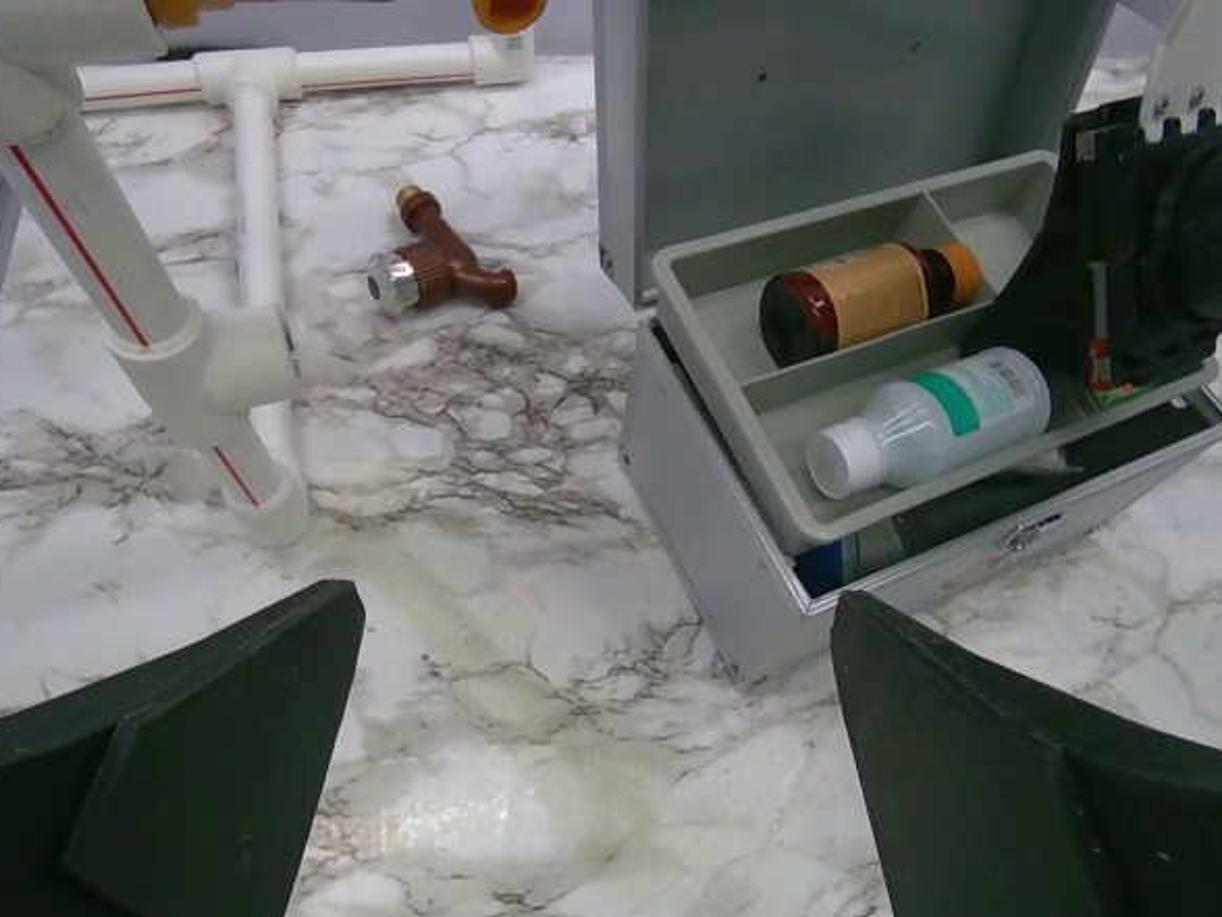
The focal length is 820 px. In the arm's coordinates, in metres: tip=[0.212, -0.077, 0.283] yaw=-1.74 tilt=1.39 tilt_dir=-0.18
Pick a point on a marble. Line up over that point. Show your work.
Marble: at (564, 811)
Where the gripper would land: (556, 829)
Offset right in the picture ≈ 0.003 m
Offset up in the picture ≈ 0.008 m
Picture right, in the arm's axes = (cos(yaw), sin(yaw)) = (cos(-1.74), sin(-1.74)) = (-0.168, -0.986)
Picture up, in the arm's axes = (-sin(yaw), cos(yaw)) = (0.986, -0.168)
Move = offset right * picture right + offset up * picture up = 0.003 * (-0.168, -0.986) + 0.008 * (0.986, -0.168) = (0.007, -0.004) m
Target = tip + move = (0.212, -0.077) + (0.007, -0.004) = (0.219, -0.081) m
Distance to move = sqrt(0.007^2 + (-0.004)^2) = 0.008 m
Already lined up (within 0.02 m)? 0.008 < 0.02, so yes
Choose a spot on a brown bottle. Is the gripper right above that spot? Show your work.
Brown bottle: at (832, 306)
Where the gripper would land: (556, 829)
Offset right in the picture ≈ 0.104 m
Offset up in the picture ≈ 0.183 m
Picture right, in the arm's axes = (cos(yaw), sin(yaw)) = (cos(-1.74), sin(-1.74)) = (-0.168, -0.986)
Picture up, in the arm's axes = (-sin(yaw), cos(yaw)) = (0.986, -0.168)
Move = offset right * picture right + offset up * picture up = 0.104 * (-0.168, -0.986) + 0.183 * (0.986, -0.168) = (0.163, -0.133) m
Target = tip + move = (0.212, -0.077) + (0.163, -0.133) = (0.375, -0.210) m
Distance to move = sqrt(0.163^2 + (-0.133)^2) = 0.210 m
Lined up (within 0.02 m)? 0.210 >= 0.02, so no
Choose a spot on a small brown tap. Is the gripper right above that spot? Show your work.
Small brown tap: at (431, 271)
Where the gripper would land: (556, 829)
Offset right in the picture ≈ -0.091 m
Offset up in the picture ≈ 0.315 m
Picture right, in the arm's axes = (cos(yaw), sin(yaw)) = (cos(-1.74), sin(-1.74)) = (-0.168, -0.986)
Picture up, in the arm's axes = (-sin(yaw), cos(yaw)) = (0.986, -0.168)
Move = offset right * picture right + offset up * picture up = -0.091 * (-0.168, -0.986) + 0.315 * (0.986, -0.168) = (0.326, 0.037) m
Target = tip + move = (0.212, -0.077) + (0.326, 0.037) = (0.538, -0.040) m
Distance to move = sqrt(0.326^2 + 0.037^2) = 0.328 m
Lined up (within 0.02 m)? 0.328 >= 0.02, so no
